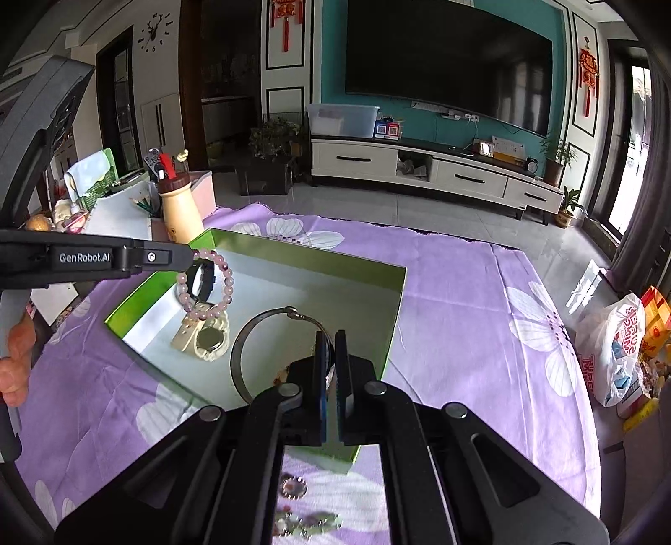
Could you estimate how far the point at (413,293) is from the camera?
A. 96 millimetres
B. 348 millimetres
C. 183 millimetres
B.
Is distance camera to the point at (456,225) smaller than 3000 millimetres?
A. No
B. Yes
B.
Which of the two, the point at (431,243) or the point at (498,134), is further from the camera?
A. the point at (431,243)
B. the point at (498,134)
B.
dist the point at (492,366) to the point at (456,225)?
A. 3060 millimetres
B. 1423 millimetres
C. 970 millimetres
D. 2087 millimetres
B.
